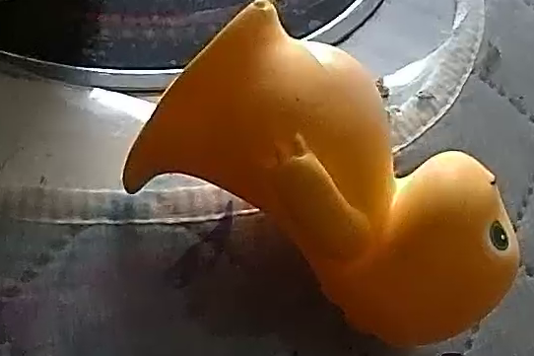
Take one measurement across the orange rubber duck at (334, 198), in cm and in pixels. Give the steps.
True size ≈ 8.7 cm
Edges: (178, 76), (486, 317)
Apparent size = sqrt((486 - 178)^2 + (317 - 76)^2) = 391 px
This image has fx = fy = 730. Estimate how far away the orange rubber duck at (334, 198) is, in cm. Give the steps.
Distance = focal length * true size / apparent size = 730 * 8.7 / 391 = 16.2 cm
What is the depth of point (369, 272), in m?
0.158
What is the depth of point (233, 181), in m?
0.155
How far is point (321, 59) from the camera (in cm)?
15.7
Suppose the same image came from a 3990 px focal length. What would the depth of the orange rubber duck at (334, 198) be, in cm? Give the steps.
Distance = focal length * true size / apparent size = 3990 * 8.7 / 391 = 88.8 cm
